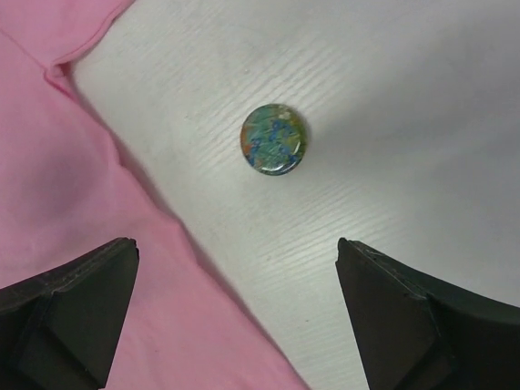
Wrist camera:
Centering the tool tip on the small round disc calls for a sideways translation of 24mm to the right.
To be level with the small round disc, the gripper must still advance 81mm.
